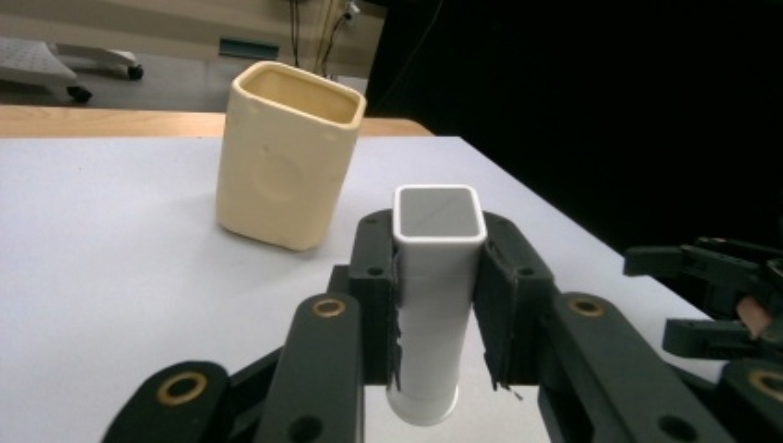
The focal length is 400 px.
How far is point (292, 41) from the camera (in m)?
1.396
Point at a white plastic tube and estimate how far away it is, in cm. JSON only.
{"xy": [438, 227], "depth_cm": 9.8}
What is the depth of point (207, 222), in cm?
29.1
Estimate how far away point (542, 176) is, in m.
1.188
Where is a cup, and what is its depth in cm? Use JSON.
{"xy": [294, 115], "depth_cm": 23.2}
